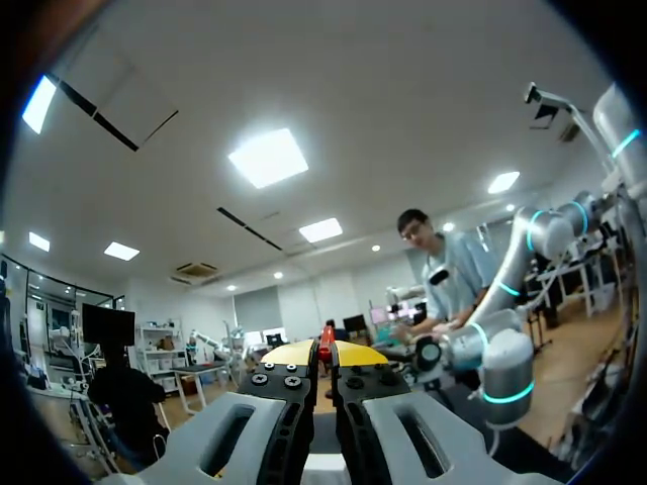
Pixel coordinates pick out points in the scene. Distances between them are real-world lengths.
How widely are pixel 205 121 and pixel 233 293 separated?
502.4 centimetres

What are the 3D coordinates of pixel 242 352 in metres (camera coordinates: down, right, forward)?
(1.573, -1.326, 2.837)

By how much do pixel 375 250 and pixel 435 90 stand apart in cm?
375.7

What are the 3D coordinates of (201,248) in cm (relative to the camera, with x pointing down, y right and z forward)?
(-2.9, -201.7, 299.0)

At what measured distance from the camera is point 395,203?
3227 mm

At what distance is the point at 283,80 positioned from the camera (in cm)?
111.5

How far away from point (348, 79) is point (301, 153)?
84.9 cm

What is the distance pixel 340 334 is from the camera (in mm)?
3866

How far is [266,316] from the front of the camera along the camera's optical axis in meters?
5.21

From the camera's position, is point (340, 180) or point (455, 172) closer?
point (340, 180)

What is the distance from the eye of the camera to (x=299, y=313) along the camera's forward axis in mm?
5099

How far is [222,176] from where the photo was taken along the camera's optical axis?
183.3 cm

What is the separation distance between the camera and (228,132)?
4.600 ft

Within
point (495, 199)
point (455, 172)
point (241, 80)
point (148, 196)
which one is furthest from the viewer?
point (495, 199)

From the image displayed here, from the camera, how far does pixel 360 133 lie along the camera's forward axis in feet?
5.86

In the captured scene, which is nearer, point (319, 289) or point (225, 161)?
point (225, 161)

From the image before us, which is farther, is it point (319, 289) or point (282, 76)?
point (319, 289)

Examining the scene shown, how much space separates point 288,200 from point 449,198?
2882 mm

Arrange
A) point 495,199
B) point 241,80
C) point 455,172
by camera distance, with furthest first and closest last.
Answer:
point 495,199, point 455,172, point 241,80

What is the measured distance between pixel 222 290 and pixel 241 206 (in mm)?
3543

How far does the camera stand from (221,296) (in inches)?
217.64

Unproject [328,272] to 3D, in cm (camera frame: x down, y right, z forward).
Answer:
(55.5, -1.0, 528.0)

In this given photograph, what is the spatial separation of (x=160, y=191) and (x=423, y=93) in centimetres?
269.9
